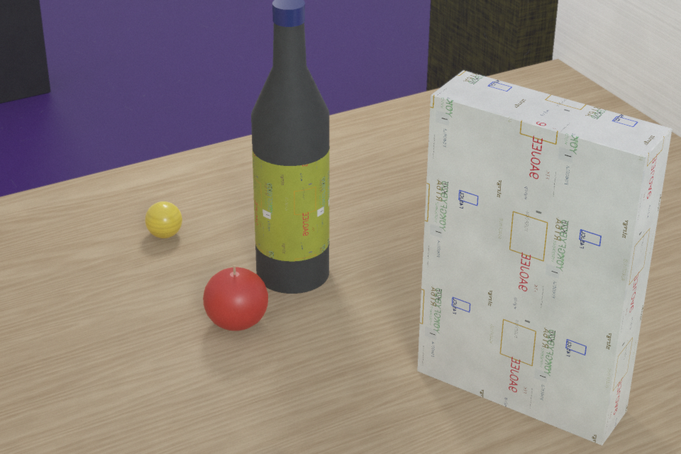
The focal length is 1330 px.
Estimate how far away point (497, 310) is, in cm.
115.5
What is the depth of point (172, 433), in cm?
117.0
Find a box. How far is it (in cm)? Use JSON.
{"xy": [538, 250], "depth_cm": 110.1}
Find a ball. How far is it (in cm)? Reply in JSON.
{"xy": [163, 220], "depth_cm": 141.0}
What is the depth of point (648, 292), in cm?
135.6
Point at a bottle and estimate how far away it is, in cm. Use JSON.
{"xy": [291, 164], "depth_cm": 126.8}
